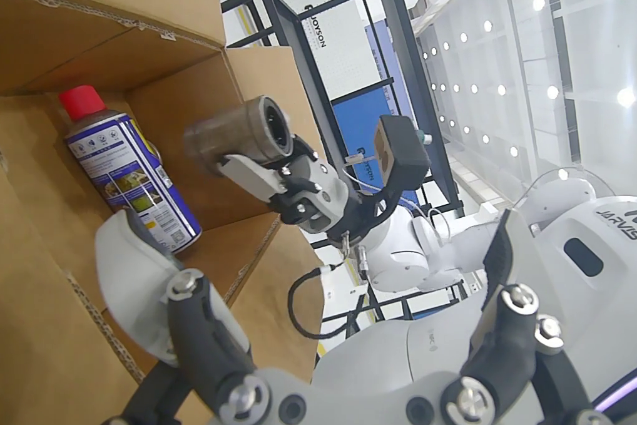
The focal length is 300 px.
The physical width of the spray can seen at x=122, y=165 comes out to 6.8 cm.
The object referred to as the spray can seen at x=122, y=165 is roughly 19.2 cm long.
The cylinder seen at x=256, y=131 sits 23.7 cm from the camera.
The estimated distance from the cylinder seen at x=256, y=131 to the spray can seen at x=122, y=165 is 16.3 cm.
